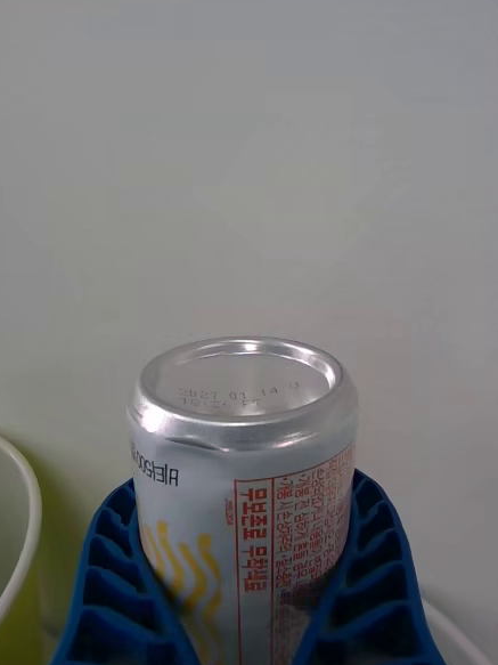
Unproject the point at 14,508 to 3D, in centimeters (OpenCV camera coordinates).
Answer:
(-14.1, 10.6, 26.5)

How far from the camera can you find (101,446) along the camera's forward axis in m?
0.247

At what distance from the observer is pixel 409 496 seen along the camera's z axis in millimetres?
207

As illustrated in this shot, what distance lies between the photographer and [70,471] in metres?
0.259

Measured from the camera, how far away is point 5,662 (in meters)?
0.216

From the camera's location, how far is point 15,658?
0.227m

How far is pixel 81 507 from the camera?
0.270 metres

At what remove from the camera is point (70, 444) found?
0.251 metres

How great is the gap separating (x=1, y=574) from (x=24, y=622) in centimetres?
6.6

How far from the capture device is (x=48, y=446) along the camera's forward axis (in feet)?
0.838

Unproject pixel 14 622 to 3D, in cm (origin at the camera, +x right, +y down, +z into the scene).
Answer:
(-11.3, 13.9, 21.2)
